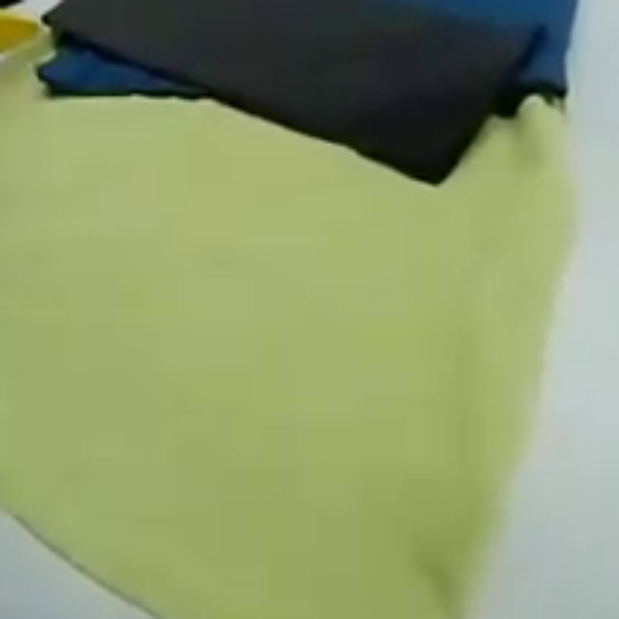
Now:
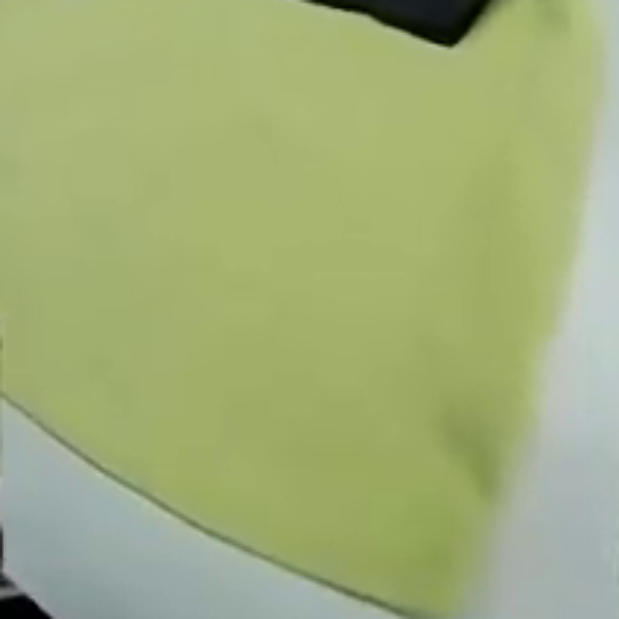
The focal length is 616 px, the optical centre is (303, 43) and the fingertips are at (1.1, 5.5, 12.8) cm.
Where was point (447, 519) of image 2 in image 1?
out of view
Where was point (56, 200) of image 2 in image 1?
[38, 313]
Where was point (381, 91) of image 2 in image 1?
[363, 232]
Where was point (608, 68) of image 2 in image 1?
[579, 205]
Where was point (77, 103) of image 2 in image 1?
[60, 218]
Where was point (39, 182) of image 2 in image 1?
[21, 294]
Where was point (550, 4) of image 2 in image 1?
[527, 141]
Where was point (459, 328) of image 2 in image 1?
[429, 470]
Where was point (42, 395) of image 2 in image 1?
[35, 506]
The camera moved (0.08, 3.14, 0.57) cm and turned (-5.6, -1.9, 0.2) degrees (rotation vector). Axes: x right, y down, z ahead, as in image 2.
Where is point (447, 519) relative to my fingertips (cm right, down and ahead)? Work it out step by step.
Match in image 1: out of view, so can't triangulate
Depth by eye ≈ 11.8 cm
Right of the camera ≈ 3.6 cm
Down from the camera ≈ 12.0 cm
Offset = (right, down, depth) − fingertips = (3.6, 12.0, 11.8) − (1.1, 5.5, 12.8) = (2.5, 6.5, -1.0) cm
If I closed now, would that point be between the fingertips? no
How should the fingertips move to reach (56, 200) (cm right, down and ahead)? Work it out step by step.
Match in image 1: (38, 313)
Lens distortion: too large to triangulate
Depth by eye ≈ 23.4 cm
Right of the camera ≈ -10.2 cm
Down from the camera ≈ 6.5 cm
Offset = (right, down, depth) − fingertips = (-10.2, 6.5, 23.4) − (1.1, 5.5, 12.8) = (-11.3, 1.0, 10.6) cm
If I closed now, would that point be between the fingertips? no
